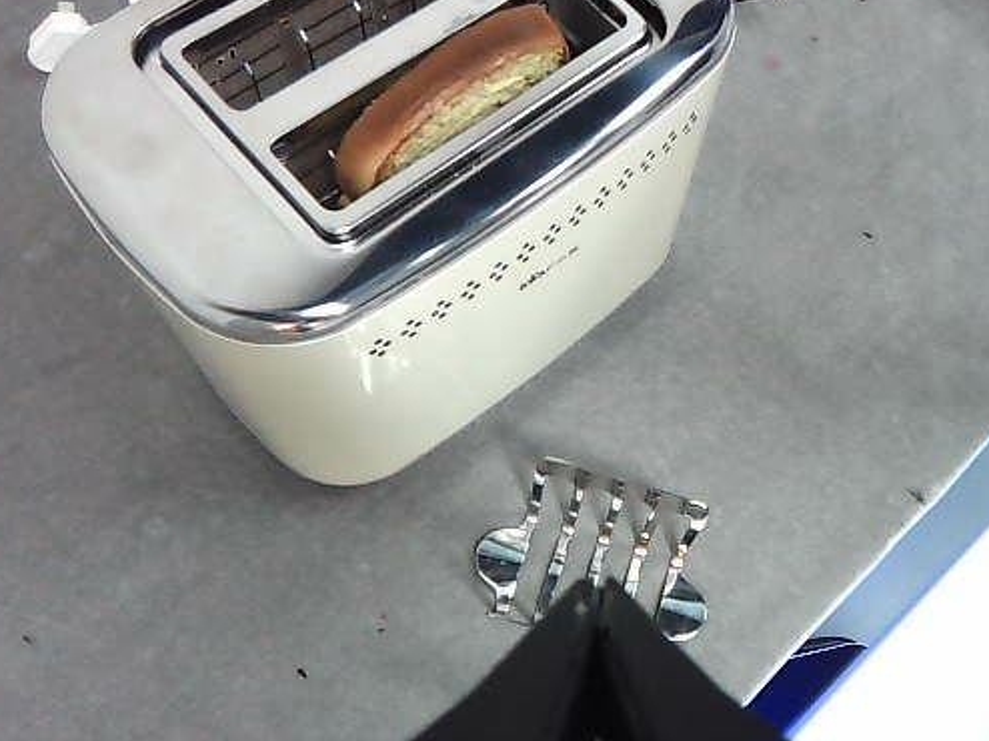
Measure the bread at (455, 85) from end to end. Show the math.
Actual size ≈ 9.9 cm
Edge pixels: (333, 163), (558, 20)
Apparent size = √((558 - 333)² + (163 - 20)²) = 267 px
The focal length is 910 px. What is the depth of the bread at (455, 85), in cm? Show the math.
Depth = focal length · actual size / apparent size = 910 · 9.9 / 267 = 33.7 cm
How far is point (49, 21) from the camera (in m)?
0.522
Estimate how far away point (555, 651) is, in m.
0.105
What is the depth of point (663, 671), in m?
0.099
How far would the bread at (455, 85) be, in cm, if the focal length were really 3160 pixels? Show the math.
Depth = focal length · actual size / apparent size = 3160 · 9.9 / 267 = 117.2 cm
